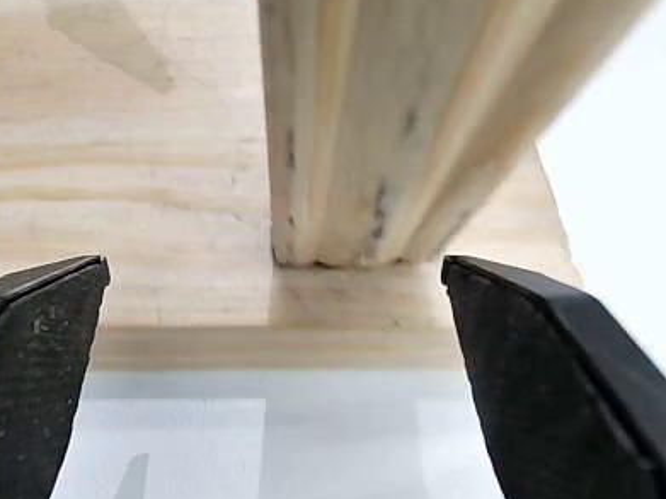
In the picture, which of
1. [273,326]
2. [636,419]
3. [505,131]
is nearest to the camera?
[636,419]

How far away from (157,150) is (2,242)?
0.05 meters

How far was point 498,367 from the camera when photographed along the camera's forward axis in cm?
8.4

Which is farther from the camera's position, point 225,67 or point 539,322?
point 225,67

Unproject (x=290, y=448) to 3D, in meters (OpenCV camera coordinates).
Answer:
(-0.011, 0.050, 0.130)

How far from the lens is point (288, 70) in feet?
0.24

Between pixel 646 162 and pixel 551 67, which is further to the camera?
pixel 646 162

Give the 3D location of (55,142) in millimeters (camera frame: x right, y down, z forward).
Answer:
(-78, -30, 139)

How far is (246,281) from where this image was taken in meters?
0.12

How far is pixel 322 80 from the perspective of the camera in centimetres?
7.3

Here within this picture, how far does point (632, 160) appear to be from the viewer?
184 mm

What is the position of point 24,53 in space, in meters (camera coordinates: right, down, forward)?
(-0.098, -0.062, 0.155)

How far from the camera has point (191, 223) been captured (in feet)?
0.42

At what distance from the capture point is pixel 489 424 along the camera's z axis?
87 mm

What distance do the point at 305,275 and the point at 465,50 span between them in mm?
69

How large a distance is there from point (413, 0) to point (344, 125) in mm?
23

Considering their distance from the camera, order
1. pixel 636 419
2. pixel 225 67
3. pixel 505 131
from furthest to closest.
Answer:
1. pixel 225 67
2. pixel 505 131
3. pixel 636 419

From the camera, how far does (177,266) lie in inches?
4.84

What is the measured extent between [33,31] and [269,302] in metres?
0.12

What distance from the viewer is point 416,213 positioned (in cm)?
10.7

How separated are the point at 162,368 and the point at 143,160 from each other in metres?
0.06

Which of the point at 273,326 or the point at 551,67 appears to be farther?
the point at 273,326

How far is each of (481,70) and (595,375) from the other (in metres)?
0.04
